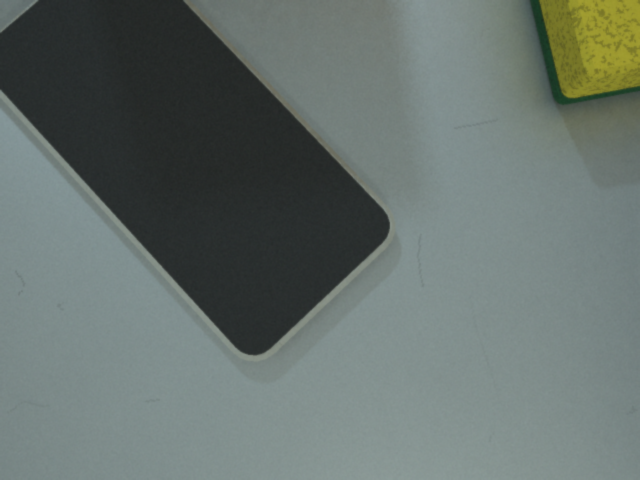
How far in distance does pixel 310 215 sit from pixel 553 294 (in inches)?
3.40

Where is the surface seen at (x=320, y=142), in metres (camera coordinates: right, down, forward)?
(0.000, -0.033, 0.207)

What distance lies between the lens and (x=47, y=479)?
20.3 centimetres

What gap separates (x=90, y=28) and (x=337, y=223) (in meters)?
0.11

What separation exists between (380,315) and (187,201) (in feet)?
0.24

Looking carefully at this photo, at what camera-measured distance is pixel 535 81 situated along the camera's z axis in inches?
8.60

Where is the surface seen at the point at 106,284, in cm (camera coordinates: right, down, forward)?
(-7.2, 1.5, 21.0)

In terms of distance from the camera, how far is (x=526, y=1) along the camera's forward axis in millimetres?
222

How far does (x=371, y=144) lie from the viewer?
0.708 feet

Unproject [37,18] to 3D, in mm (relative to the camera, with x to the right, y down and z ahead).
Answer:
(-96, -75, 212)

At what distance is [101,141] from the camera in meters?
0.21

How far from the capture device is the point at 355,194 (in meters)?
0.20

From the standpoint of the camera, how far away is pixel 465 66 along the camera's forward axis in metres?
0.22

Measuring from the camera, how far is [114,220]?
0.20 metres

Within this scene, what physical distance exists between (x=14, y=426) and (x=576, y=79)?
21.4 cm

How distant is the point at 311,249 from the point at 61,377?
0.306 feet

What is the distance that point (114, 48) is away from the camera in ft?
0.69

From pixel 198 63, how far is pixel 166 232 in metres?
0.06
